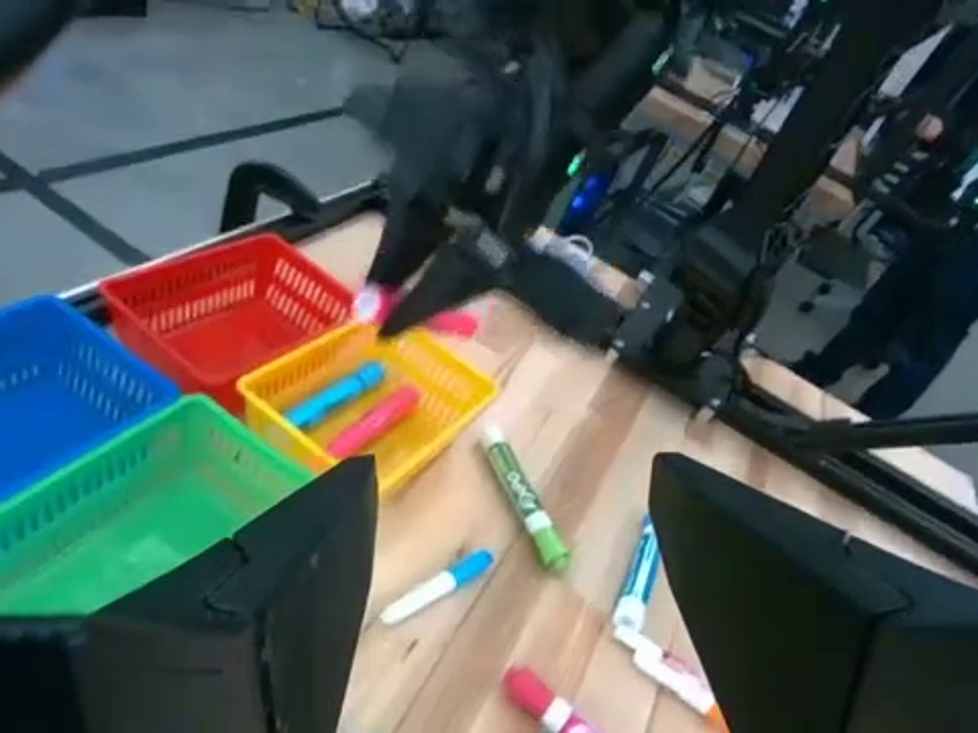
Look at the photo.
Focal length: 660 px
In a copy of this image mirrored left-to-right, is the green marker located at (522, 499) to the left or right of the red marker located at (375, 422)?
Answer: Left
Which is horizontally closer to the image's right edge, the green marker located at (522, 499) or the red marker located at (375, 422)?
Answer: The green marker
